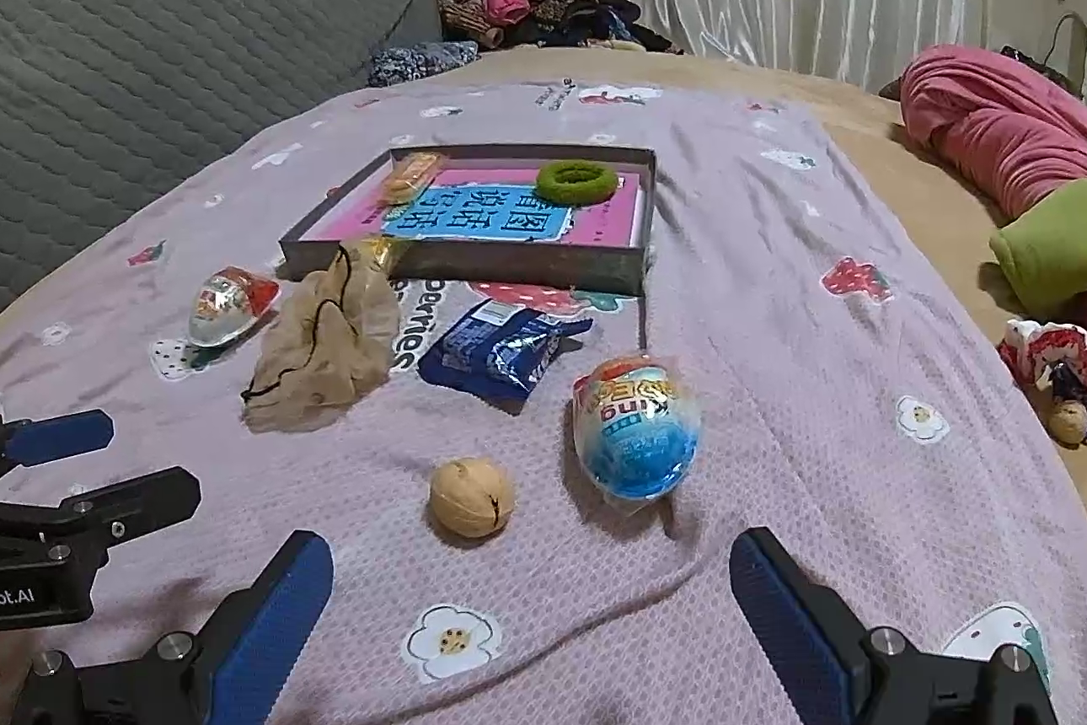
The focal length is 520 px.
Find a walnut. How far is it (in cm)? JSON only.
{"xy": [470, 499], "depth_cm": 19.3}
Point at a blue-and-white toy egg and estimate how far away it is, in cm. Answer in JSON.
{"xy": [637, 426], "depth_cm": 19.4}
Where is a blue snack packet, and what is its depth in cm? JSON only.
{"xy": [502, 346], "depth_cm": 26.3}
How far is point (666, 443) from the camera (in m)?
0.19
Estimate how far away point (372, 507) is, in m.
0.21
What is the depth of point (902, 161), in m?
0.61
